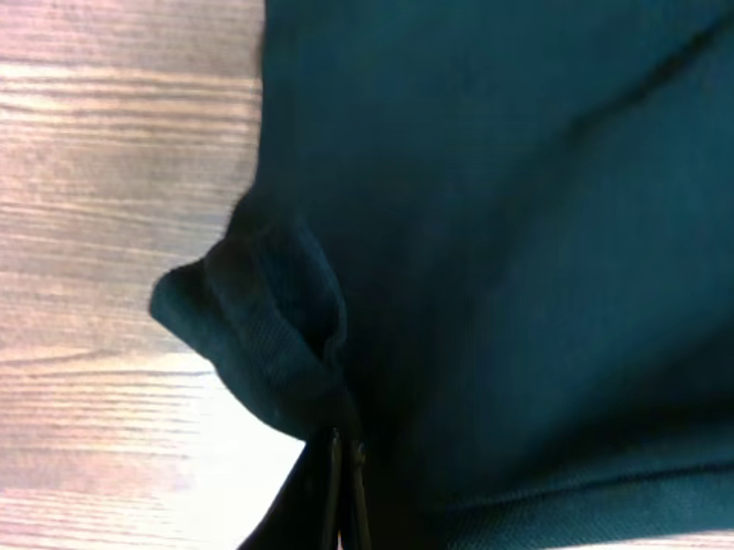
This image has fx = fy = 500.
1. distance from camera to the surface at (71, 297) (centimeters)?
roughly 28.2 centimeters
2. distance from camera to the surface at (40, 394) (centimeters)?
roughly 30.8 centimeters
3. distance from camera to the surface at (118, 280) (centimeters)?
roughly 28.0 centimeters
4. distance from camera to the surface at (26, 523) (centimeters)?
roughly 35.1 centimeters
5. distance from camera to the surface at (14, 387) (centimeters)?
roughly 30.5 centimeters
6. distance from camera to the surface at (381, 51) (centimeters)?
roughly 24.0 centimeters
